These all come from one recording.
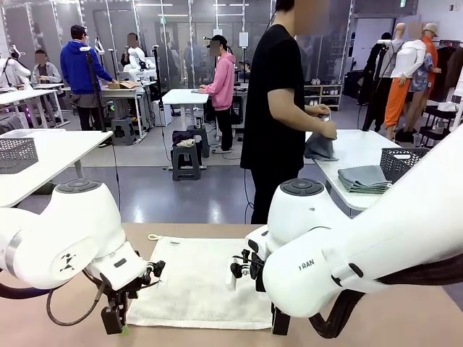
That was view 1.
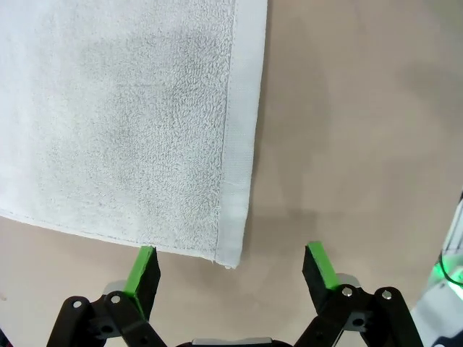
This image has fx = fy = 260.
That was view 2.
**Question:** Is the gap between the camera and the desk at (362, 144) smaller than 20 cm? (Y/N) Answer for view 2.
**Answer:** Y

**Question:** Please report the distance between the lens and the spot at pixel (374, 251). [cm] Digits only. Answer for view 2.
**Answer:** 16.5

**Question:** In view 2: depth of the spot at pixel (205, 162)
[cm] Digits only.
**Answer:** 15.4

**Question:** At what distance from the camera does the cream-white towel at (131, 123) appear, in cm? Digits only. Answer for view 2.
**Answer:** 15.0

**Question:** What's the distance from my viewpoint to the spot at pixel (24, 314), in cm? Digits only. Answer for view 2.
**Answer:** 24.4

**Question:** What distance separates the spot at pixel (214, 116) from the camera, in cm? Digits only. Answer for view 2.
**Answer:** 14.5

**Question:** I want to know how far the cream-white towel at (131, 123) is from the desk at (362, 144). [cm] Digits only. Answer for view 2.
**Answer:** 14.0

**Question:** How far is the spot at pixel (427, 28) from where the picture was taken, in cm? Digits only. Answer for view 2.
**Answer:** 11.3

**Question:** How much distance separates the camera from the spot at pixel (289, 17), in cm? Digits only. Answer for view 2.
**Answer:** 12.4

